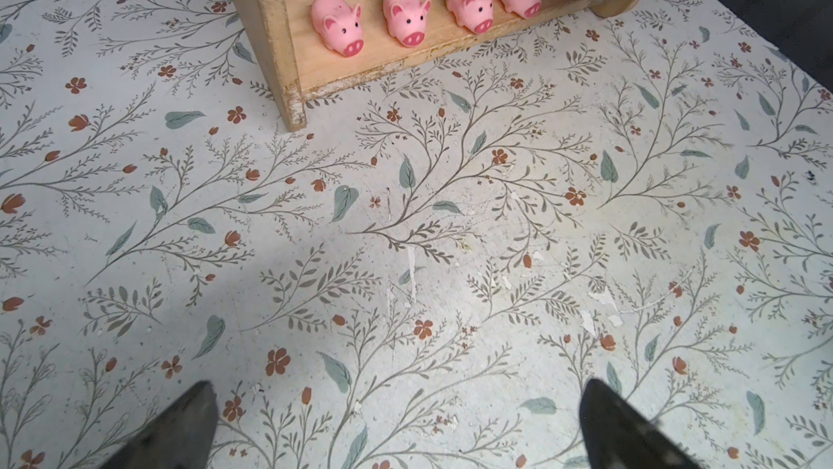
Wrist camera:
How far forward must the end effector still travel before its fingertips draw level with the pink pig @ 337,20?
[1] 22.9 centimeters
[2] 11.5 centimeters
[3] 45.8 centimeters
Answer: 1
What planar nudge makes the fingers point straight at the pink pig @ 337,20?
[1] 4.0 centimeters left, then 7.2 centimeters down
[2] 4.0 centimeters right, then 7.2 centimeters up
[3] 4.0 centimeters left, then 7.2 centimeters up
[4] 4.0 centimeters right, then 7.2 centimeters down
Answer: 3
